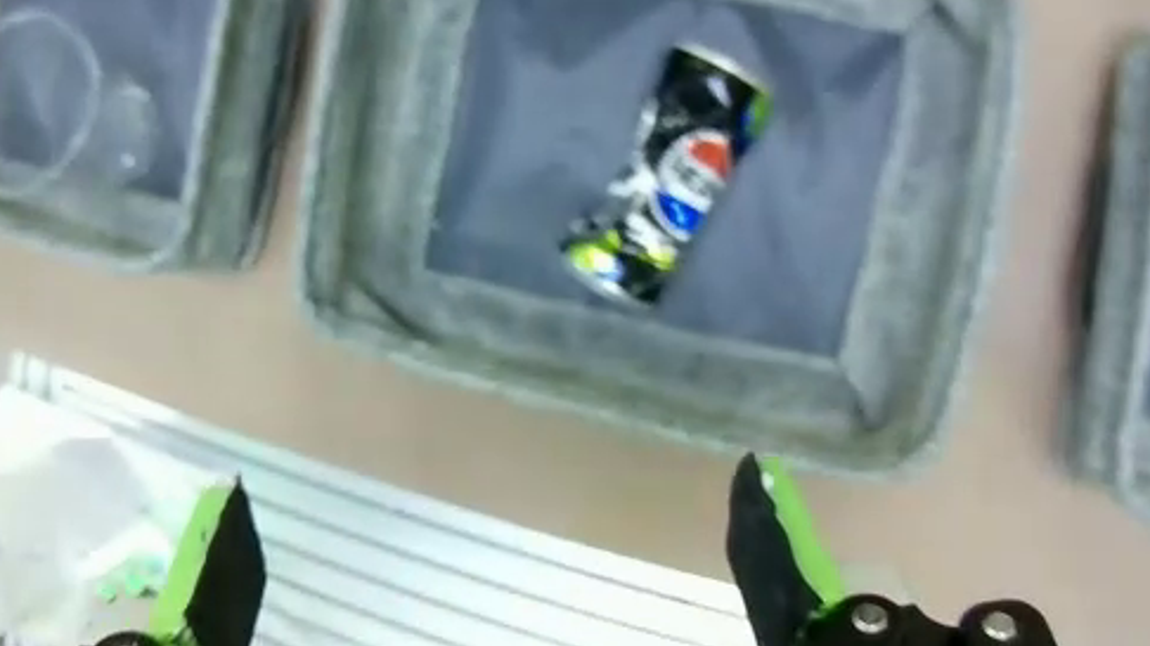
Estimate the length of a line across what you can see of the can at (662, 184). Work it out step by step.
Physical size: about 11.3 cm
Edge pixels: (601, 292), (732, 62)
Size in the image = sqrt((732 - 601)^2 + (292 - 62)^2) = 265 px
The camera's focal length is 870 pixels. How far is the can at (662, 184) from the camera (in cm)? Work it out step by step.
Depth = focal length * physical size / size in the image = 870 * 11.3 / 265 = 37.1 cm
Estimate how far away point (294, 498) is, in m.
0.631
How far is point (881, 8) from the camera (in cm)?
35.7
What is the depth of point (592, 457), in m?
0.422
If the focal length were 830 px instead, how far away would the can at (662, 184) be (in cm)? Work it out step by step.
Depth = focal length * physical size / size in the image = 830 * 11.3 / 265 = 35.4 cm
